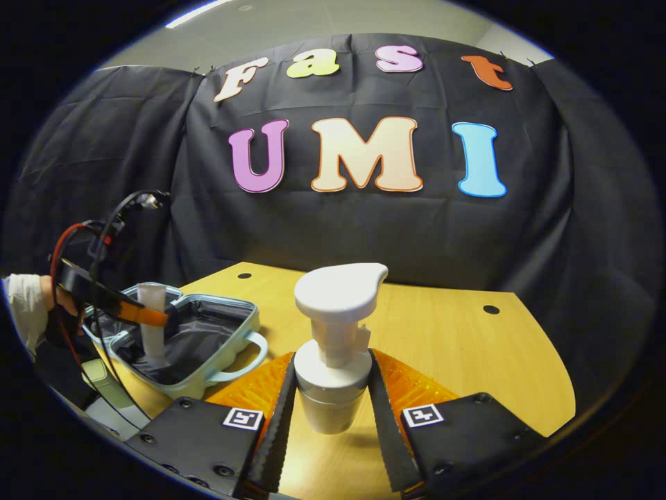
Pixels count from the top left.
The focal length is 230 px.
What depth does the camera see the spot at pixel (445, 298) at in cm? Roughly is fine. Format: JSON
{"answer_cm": 64}
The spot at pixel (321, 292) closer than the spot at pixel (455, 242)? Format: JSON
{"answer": true}
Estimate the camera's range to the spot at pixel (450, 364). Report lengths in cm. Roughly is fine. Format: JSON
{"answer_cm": 35}
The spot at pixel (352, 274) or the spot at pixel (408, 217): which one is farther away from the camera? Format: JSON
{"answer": "spot at pixel (408, 217)"}
